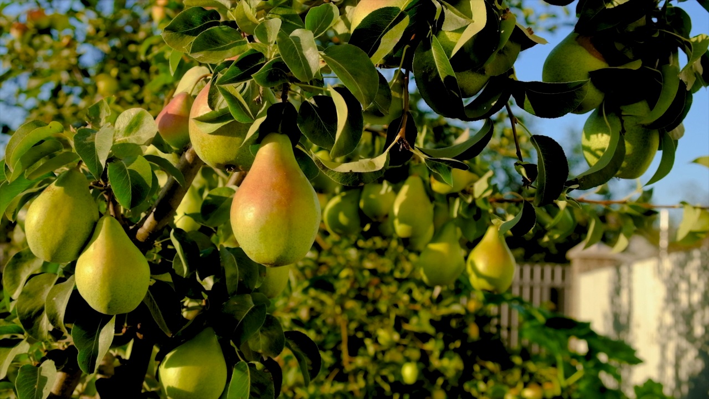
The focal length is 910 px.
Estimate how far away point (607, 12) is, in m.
0.725
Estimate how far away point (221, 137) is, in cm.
75.4
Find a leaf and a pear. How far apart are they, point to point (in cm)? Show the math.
Leaf: pixel (91, 336), depth ≈ 82.4 cm
Pear: pixel (275, 206), depth ≈ 68.9 cm
Offset in the image plane ≈ 21.4 cm
Depth offset = 82.4 − 68.9 = 13.5 cm
Straight-line distance = √(offset in the image plane² + depth offset²) = √(21.4² + 13.5²) = 25.3 cm
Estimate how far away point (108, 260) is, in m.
0.776
